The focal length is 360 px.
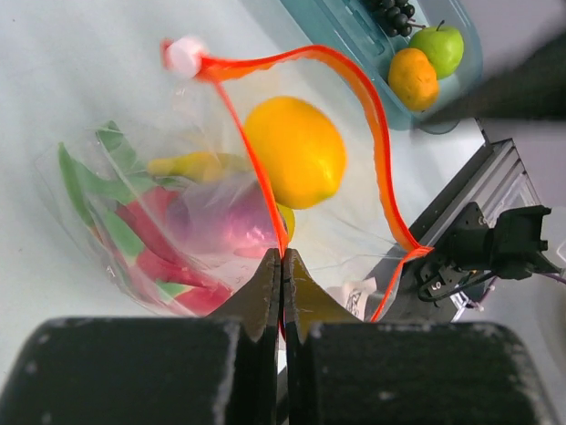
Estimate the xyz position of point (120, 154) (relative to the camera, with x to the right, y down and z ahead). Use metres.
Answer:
(-0.145, -0.052, 0.317)

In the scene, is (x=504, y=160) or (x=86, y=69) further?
(x=504, y=160)

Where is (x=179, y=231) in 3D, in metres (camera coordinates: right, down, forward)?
(-0.076, 0.014, 0.260)

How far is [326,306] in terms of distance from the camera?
87 millimetres

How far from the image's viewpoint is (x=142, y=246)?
0.887 ft

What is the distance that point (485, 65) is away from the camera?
666mm

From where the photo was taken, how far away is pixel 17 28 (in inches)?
11.86

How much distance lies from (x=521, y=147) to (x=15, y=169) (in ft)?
2.707

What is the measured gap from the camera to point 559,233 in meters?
0.414

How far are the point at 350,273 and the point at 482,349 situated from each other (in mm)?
435

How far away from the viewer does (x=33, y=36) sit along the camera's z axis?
12.07 inches

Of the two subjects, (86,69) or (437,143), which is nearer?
(86,69)

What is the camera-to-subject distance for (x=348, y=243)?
1.515 feet

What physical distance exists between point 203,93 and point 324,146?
8.15 inches

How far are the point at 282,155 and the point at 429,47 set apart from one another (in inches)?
16.48

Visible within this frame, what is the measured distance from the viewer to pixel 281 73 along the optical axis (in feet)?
1.455

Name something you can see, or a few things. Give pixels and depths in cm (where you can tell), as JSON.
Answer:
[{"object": "green apple", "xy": [442, 48], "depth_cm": 51.0}, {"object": "zipper", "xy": [282, 233]}, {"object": "banana", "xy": [190, 164], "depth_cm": 29.2}, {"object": "purple ball", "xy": [225, 221]}]
